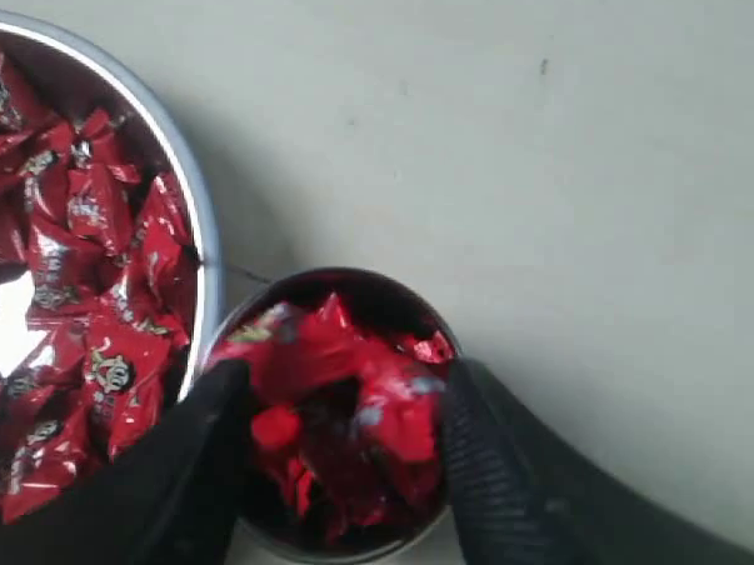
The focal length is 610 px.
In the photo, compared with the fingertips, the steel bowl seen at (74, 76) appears higher.
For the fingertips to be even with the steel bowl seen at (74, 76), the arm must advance 13.8cm.
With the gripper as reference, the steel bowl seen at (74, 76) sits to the left.
